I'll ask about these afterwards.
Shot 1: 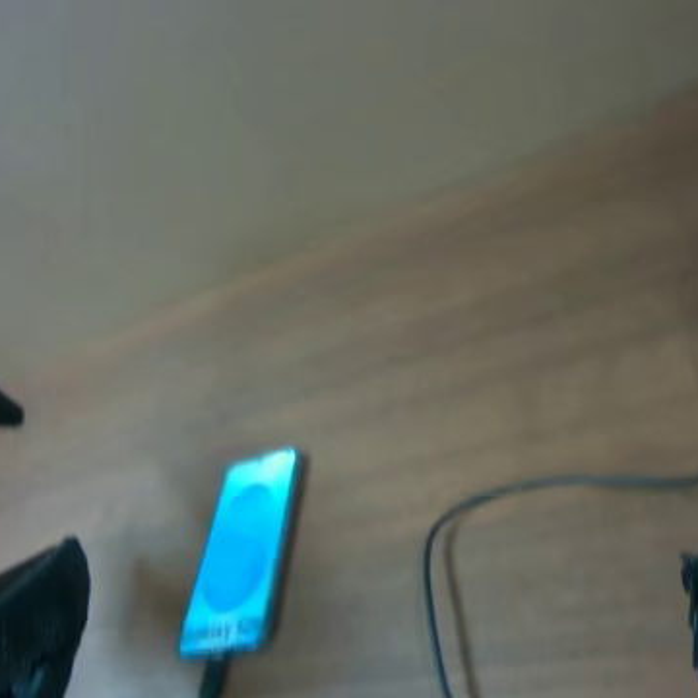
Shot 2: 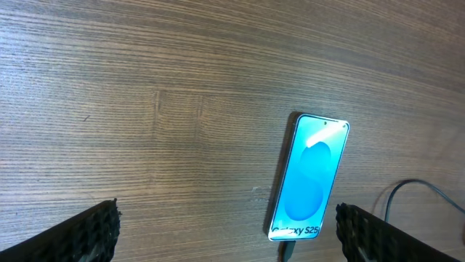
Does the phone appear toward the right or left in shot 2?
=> right
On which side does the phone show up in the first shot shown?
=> left
